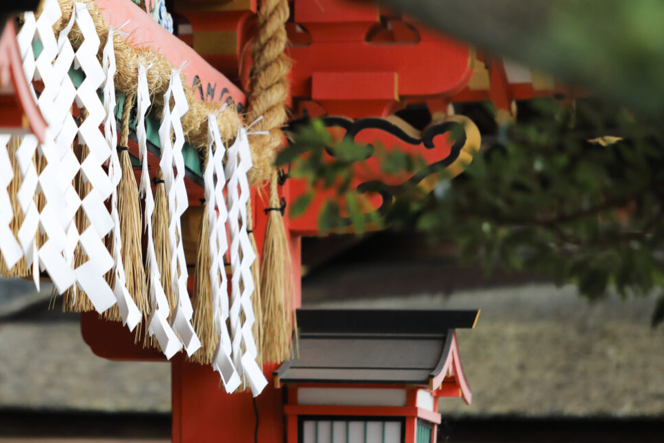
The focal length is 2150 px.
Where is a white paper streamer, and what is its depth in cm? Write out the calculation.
Position in the image: (94, 167)
Edge pixels: (84, 5), (100, 310)
Span in the image = sqrt((100 - 84)^2 + (310 - 5)^2) = 305 px
Actual span ≈ 63.8 cm
Distance from the camera = focal length * actual span / span in the image = 2150 * 63.8 / 305 = 449.7 cm
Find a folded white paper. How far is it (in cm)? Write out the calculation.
Position in the image: (146, 195)
Edge pixels: (140, 67), (165, 356)
Span in the image = sqrt((165 - 140)^2 + (356 - 67)^2) = 290 px
Actual span ≈ 66.8 cm
Distance from the camera = focal length * actual span / span in the image = 2150 * 66.8 / 290 = 495.2 cm
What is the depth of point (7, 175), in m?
4.167
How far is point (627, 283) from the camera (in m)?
3.082
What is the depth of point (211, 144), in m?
5.567
